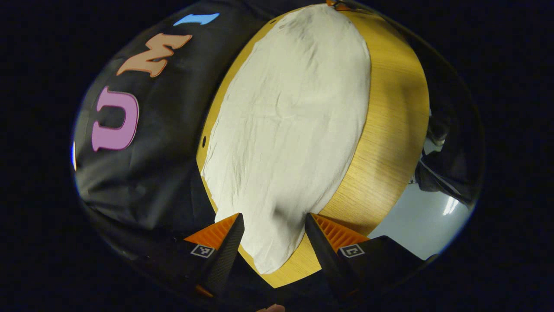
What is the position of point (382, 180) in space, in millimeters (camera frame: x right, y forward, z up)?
(92, 92, -21)

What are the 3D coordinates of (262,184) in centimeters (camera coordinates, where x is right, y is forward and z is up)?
(-2.0, 19.8, -4.2)

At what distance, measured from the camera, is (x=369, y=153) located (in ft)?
0.345

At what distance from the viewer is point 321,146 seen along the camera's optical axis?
0.138 meters

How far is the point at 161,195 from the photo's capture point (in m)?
0.493

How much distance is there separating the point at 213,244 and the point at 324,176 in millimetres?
121

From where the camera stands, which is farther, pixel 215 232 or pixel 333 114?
pixel 333 114

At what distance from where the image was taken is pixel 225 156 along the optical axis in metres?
0.310

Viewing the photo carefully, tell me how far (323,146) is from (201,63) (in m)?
0.707

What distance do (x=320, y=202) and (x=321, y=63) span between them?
19.9 cm

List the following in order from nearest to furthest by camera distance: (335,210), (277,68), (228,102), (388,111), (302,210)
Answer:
1. (388,111)
2. (335,210)
3. (302,210)
4. (277,68)
5. (228,102)

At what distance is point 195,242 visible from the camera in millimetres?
71

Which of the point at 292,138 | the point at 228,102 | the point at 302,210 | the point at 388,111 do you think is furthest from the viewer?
the point at 228,102

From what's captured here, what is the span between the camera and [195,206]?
2.122 feet

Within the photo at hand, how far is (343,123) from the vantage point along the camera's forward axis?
0.404ft

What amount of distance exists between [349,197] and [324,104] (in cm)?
11.5

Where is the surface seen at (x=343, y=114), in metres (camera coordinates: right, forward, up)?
(0.068, 0.123, 0.051)

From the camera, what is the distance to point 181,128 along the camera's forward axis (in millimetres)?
534

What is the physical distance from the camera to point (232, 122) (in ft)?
1.016

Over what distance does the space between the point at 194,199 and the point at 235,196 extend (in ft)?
1.879

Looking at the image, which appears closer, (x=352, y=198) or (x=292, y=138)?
(x=352, y=198)

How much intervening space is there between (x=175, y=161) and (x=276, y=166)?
631 mm

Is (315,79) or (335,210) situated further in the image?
(315,79)
